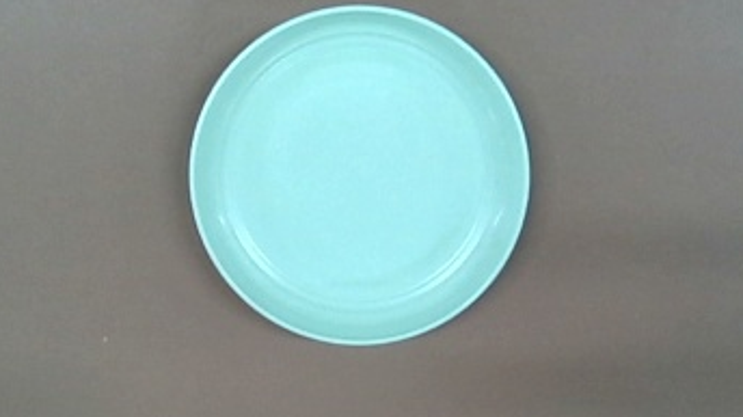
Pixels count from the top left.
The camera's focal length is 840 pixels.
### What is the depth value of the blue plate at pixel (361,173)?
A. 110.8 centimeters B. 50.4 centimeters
B. 50.4 centimeters

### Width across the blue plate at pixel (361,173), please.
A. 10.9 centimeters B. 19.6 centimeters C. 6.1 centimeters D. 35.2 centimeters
B. 19.6 centimeters

